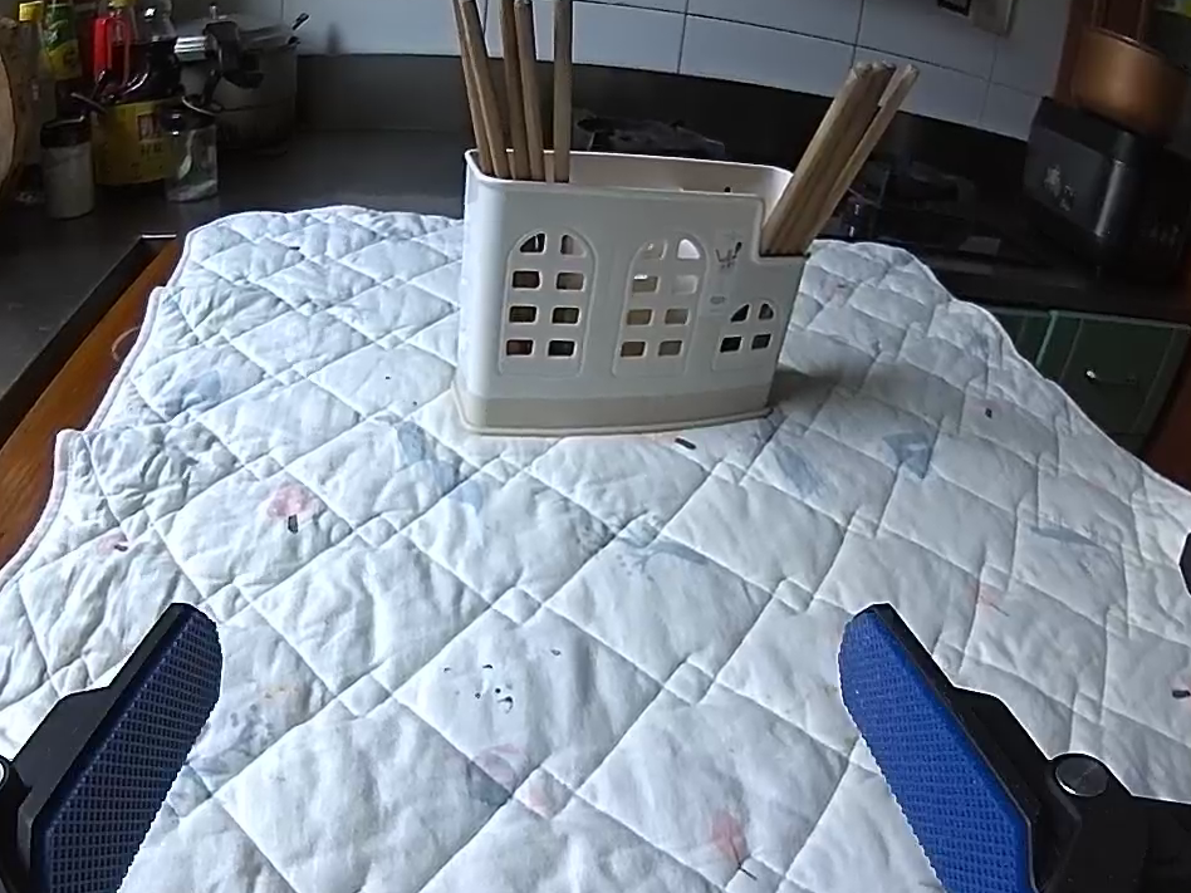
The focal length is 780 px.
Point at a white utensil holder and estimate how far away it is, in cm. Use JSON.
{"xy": [623, 299], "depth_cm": 39.5}
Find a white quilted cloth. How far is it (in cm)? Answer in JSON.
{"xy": [533, 803], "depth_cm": 23.6}
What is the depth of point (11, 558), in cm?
31.0
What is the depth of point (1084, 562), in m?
0.355
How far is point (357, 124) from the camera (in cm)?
116.3
